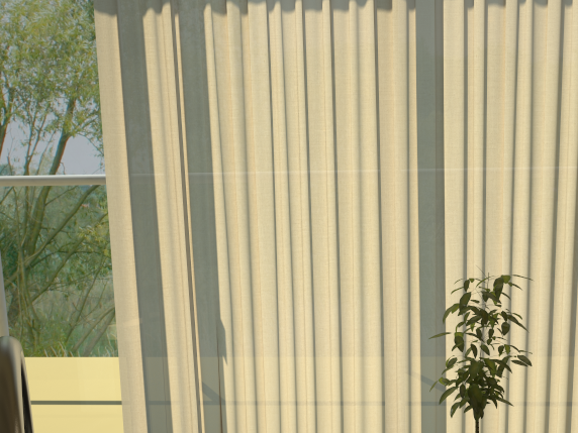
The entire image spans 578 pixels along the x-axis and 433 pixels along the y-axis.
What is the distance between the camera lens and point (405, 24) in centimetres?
273

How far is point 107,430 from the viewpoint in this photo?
331cm

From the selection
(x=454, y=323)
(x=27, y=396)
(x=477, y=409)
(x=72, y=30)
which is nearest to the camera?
(x=27, y=396)

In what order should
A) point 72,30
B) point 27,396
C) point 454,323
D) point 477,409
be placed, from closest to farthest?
point 27,396 → point 477,409 → point 454,323 → point 72,30

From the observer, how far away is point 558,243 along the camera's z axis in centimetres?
272

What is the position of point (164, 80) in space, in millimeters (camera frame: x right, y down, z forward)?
(-384, -422, 2866)

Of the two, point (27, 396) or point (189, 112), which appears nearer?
point (27, 396)

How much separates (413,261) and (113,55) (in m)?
1.13

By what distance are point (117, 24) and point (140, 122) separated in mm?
304

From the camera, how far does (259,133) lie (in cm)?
285

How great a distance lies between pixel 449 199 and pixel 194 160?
2.67 feet

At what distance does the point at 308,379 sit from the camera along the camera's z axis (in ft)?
9.66

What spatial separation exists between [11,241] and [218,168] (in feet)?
2.85

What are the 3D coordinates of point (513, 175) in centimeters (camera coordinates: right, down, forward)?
(69, -13, 273)

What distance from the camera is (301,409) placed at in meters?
2.94

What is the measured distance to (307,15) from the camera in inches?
109

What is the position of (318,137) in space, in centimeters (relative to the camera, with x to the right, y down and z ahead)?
(9, -24, 281)

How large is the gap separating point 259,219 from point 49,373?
3.42 ft

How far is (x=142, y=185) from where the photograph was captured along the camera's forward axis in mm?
2935

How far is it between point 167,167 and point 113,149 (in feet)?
0.59

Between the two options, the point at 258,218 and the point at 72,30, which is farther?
the point at 72,30

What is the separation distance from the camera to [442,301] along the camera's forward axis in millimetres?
2811

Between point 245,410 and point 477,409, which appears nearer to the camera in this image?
point 477,409
